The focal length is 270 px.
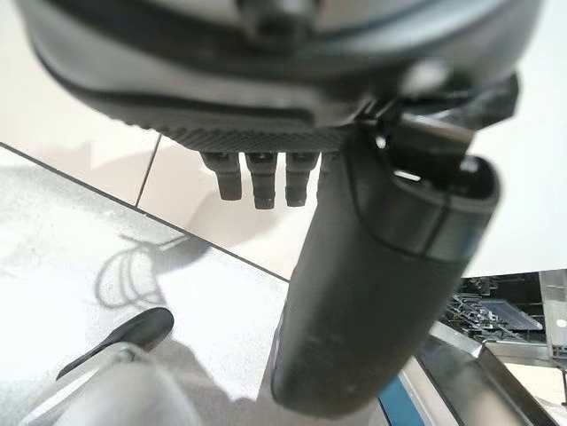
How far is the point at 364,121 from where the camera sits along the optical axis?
0.061 meters

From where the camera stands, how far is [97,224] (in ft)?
1.879

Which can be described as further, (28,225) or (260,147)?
(28,225)

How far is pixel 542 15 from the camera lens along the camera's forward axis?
12.9cm

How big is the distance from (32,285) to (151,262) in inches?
7.84

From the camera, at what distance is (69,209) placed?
55.3 centimetres

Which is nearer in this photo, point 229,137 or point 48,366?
point 229,137

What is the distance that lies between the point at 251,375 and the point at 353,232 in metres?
0.723

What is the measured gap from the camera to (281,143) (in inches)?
2.86

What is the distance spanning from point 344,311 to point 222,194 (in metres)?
0.105

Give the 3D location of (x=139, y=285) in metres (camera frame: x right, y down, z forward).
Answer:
(-0.341, 0.130, 0.590)

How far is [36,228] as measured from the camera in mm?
523

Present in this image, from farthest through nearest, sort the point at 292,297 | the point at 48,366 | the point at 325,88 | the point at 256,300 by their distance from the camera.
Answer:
1. the point at 256,300
2. the point at 48,366
3. the point at 292,297
4. the point at 325,88

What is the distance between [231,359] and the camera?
650mm

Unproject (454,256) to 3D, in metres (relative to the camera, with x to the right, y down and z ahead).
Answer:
(0.029, 0.006, 0.049)

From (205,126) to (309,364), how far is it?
0.067m

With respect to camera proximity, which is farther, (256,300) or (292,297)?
(256,300)

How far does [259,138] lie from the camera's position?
0.233 feet

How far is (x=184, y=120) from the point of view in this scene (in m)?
0.067

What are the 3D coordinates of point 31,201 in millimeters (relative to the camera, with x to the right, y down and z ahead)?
(-519, -48, 526)

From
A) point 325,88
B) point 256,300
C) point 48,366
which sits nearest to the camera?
point 325,88

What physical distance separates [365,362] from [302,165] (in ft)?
0.228

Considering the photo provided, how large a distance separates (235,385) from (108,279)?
37.3 cm
